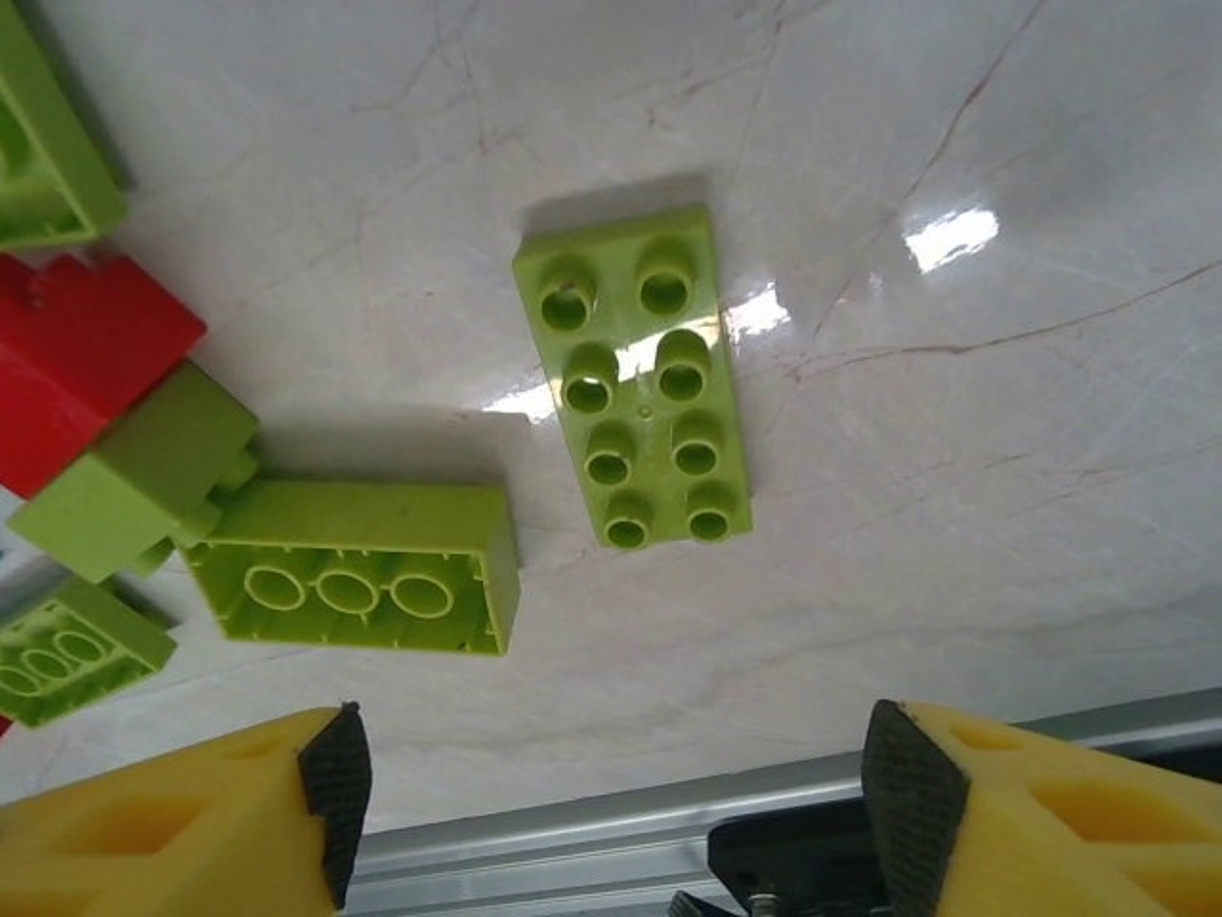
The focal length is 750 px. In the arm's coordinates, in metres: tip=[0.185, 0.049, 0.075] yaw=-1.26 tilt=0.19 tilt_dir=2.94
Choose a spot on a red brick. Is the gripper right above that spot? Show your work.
Red brick: at (77, 363)
Going straight down, the gripper lands at: (640, 463)
Gap right in the image ≈ -0.090 m
Gap up in the image ≈ 0.026 m
Image right, in the arm's axes = (cos(yaw), sin(yaw)) = (cos(-1.26), sin(-1.26)) = (0.306, -0.952)
Image up, in the arm's axes = (-sin(yaw), cos(yaw)) = (0.952, 0.306)
Move = gap right · image right + gap up · image up = -0.090 · (0.306, -0.952) + 0.026 · (0.952, 0.306) = (-0.003, 0.094) m
New position = tip + move = (0.185, 0.049) + (-0.003, 0.094) = (0.182, 0.143) m
Distance to move = √((-0.003)² + 0.094²) = 0.094 m
Lined up (within 0.02 m)? 0.094 ≥ 0.02, so no
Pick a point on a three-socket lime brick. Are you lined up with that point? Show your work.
Three-socket lime brick: at (354, 570)
Going straight down, the gripper lands at: (640, 463)
Gap right in the image ≈ -0.057 m
Gap up in the image ≈ -0.024 m
Image right, in the arm's axes = (cos(yaw), sin(yaw)) = (cos(-1.26), sin(-1.26)) = (0.306, -0.952)
Image up, in the arm's axes = (-sin(yaw), cos(yaw)) = (0.952, 0.306)
Move = gap right · image right + gap up · image up = -0.057 · (0.306, -0.952) + (-0.024) · (0.952, 0.306) = (-0.040, 0.047) m
New position = tip + move = (0.185, 0.049) + (-0.040, 0.047) = (0.145, 0.096) m
Distance to move = √((-0.040)² + 0.047²) = 0.062 m
Lined up (within 0.02 m)? 0.062 ≥ 0.02, so no
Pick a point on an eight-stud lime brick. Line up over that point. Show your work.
Eight-stud lime brick: at (632, 375)
Going straight down, the gripper lands at: (640, 463)
Gap right in the image ≈ -0.001 m
Gap up in the image ≈ 0.018 m
Image right, in the arm's axes = (cos(yaw), sin(yaw)) = (cos(-1.26), sin(-1.26)) = (0.306, -0.952)
Image up, in the arm's axes = (-sin(yaw), cos(yaw)) = (0.952, 0.306)
Move = gap right · image right + gap up · image up = -0.001 · (0.306, -0.952) + 0.018 · (0.952, 0.306) = (0.017, 0.006) m
New position = tip + move = (0.185, 0.049) + (0.017, 0.006) = (0.202, 0.055) m
Distance to move = √(0.017² + 0.006²) = 0.018 m
Lined up before moving (within 0.02 m)? 0.018 < 0.02, so yes
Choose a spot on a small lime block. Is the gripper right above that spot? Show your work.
Small lime block: at (138, 472)
Going straight down, the gripper lands at: (640, 463)
Gap right in the image ≈ -0.088 m
Gap up in the image ≈ 0.005 m
Image right, in the arm's axes = (cos(yaw), sin(yaw)) = (cos(-1.26), sin(-1.26)) = (0.306, -0.952)
Image up, in the arm's axes = (-sin(yaw), cos(yaw)) = (0.952, 0.306)
Move = gap right · image right + gap up · image up = -0.088 · (0.306, -0.952) + 0.005 · (0.952, 0.306) = (-0.022, 0.085) m
New position = tip + move = (0.185, 0.049) + (-0.022, 0.085) = (0.163, 0.134) m
Distance to move = √((-0.022)² + 0.085²) = 0.088 m
Lined up (within 0.02 m)? 0.088 ≥ 0.02, so no
